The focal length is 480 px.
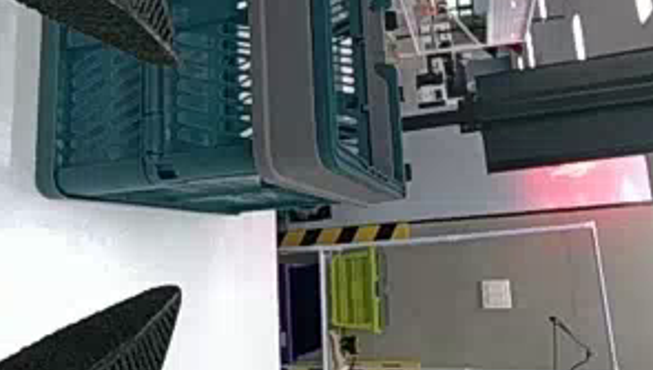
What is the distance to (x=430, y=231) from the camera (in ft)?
7.414

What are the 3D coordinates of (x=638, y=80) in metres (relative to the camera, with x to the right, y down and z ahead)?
(0.947, -0.316, 1.370)

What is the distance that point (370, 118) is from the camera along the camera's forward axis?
62.3cm

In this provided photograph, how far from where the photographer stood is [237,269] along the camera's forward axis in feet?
2.189

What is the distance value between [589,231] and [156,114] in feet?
6.902

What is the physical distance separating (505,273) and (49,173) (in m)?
2.049

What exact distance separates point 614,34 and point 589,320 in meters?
3.632

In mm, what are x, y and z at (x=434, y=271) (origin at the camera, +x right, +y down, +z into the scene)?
(510, 403, 2226)

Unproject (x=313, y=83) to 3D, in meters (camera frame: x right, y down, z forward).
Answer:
(-0.008, -0.067, 0.317)

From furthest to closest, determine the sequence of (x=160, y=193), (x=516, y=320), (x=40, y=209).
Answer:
1. (x=516, y=320)
2. (x=160, y=193)
3. (x=40, y=209)

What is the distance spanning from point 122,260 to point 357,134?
0.312 metres

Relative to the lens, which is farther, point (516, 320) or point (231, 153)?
point (516, 320)

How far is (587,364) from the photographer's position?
1956 millimetres

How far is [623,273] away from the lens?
195.0 cm

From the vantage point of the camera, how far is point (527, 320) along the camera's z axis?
2.058 metres

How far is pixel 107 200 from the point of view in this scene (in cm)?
45.4

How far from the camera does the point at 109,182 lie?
37.9 cm

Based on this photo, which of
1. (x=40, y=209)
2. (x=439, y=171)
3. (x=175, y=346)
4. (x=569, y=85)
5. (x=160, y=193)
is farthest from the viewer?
(x=439, y=171)

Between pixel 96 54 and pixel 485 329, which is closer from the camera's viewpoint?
pixel 96 54

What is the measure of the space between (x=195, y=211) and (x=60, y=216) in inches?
7.21

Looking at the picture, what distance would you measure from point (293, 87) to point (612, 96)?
1388 mm

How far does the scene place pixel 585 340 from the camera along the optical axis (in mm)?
1970

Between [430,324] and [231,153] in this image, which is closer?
[231,153]
